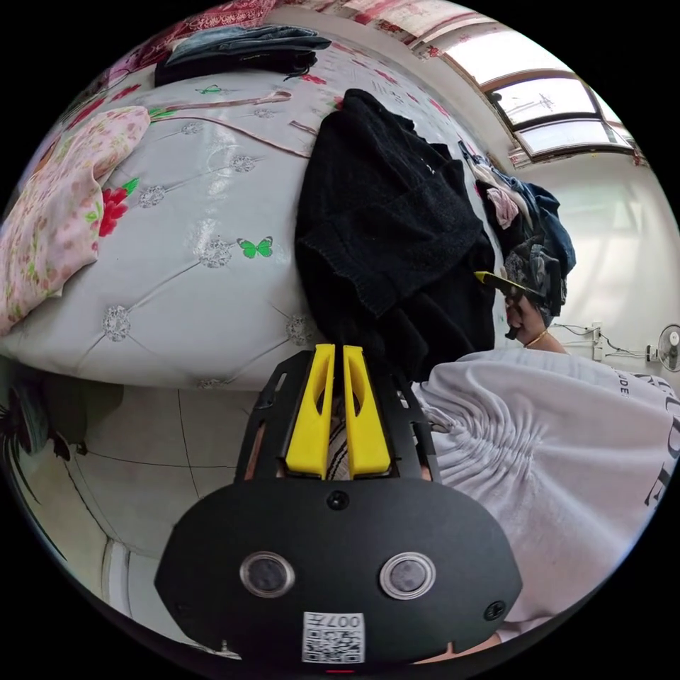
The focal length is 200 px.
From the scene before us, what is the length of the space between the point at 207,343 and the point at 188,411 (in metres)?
1.04

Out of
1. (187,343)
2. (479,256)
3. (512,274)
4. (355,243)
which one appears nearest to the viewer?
(187,343)

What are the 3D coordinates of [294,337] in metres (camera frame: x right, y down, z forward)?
(-0.070, -0.012, 0.280)

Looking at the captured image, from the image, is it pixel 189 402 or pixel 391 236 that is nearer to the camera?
pixel 391 236

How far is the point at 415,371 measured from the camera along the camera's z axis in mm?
358

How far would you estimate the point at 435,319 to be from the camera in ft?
1.23

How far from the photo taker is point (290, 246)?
0.28 metres

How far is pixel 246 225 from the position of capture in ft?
0.80

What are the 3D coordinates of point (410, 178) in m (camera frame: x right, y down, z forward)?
(0.173, -0.430, 0.386)

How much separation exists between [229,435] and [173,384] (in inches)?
41.21

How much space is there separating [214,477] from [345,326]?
1.32m

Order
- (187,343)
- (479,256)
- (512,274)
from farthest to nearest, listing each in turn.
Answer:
(512,274) → (479,256) → (187,343)

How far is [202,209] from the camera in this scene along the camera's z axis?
20.8cm

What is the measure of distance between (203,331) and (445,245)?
500 millimetres

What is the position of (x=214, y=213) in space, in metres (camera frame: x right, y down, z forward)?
(-0.189, -0.194, 0.218)

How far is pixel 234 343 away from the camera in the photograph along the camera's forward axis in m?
0.24

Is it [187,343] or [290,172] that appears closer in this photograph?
[187,343]

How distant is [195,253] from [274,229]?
0.12m

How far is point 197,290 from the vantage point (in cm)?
21.0

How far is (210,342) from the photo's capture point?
0.22 m

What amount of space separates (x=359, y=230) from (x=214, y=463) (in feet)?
4.52

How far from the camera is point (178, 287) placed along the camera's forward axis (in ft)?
0.64

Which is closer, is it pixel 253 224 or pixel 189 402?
pixel 253 224
